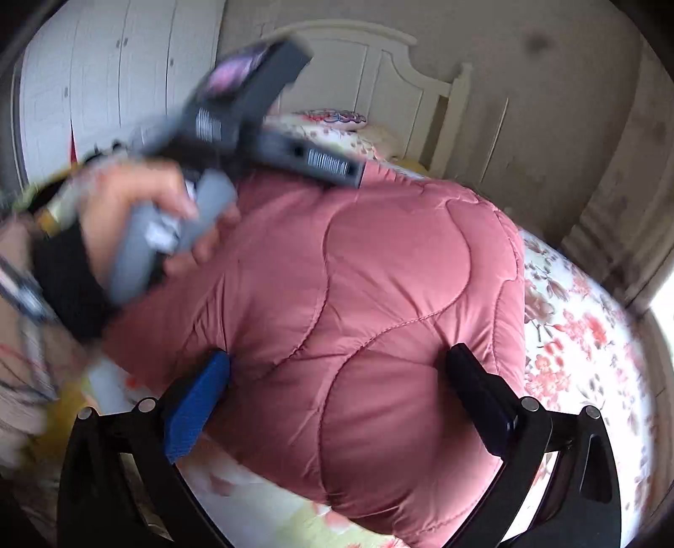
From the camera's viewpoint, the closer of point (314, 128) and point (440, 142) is point (314, 128).
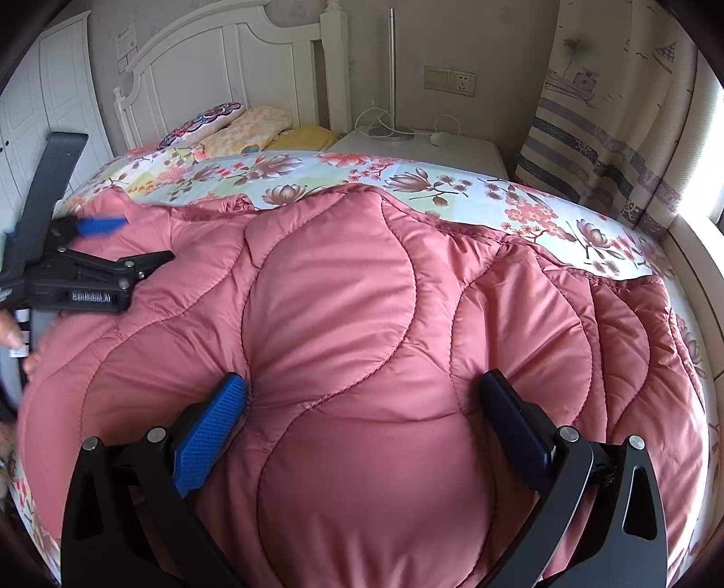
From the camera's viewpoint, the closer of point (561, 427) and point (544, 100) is point (561, 427).
